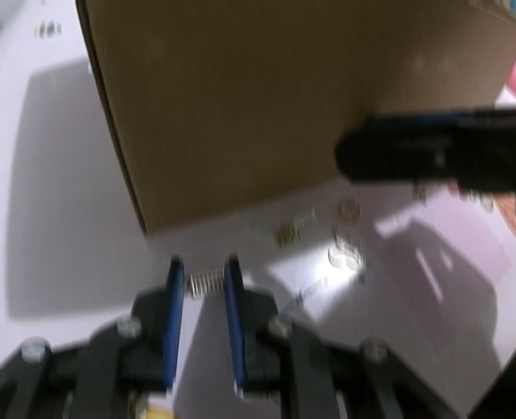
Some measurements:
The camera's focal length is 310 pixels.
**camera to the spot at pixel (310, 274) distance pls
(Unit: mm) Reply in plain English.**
Measured from the camera, the spot at pixel (310, 274) is 131 millimeters away.

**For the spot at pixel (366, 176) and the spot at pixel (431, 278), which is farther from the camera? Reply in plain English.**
Of the spot at pixel (366, 176) and the spot at pixel (431, 278), the one with the larger depth is the spot at pixel (431, 278).

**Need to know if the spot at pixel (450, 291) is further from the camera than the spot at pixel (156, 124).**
yes

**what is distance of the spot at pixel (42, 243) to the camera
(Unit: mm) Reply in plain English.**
Along the camera's viewing axis, the spot at pixel (42, 243) is 119 millimeters out.

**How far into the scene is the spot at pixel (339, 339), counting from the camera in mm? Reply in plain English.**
The camera's distance to the spot at pixel (339, 339) comes out to 115 millimeters.

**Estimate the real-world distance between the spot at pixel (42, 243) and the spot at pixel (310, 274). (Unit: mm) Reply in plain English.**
The vector from the spot at pixel (42, 243) to the spot at pixel (310, 274) has a length of 123 millimeters.

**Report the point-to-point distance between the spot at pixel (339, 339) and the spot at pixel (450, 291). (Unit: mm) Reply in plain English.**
A string stretched from the spot at pixel (339, 339) to the spot at pixel (450, 291) would measure 68 millimeters.

